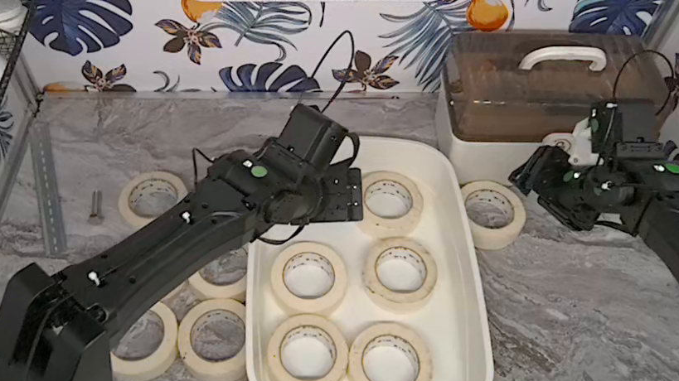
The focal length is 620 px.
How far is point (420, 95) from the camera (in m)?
1.266
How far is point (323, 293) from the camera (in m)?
0.939
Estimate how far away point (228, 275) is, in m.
0.980
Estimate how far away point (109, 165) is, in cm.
112.7
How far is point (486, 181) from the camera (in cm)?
105.2
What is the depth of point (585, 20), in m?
1.125
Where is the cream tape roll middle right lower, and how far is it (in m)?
(400, 274), 0.975 m
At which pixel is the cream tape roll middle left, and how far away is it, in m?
(307, 277), 0.973 m
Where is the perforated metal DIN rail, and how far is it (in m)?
(41, 138), 1.177 m
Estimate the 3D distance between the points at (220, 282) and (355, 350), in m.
0.235
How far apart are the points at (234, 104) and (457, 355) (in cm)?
62.4
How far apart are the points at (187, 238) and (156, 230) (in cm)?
2.8
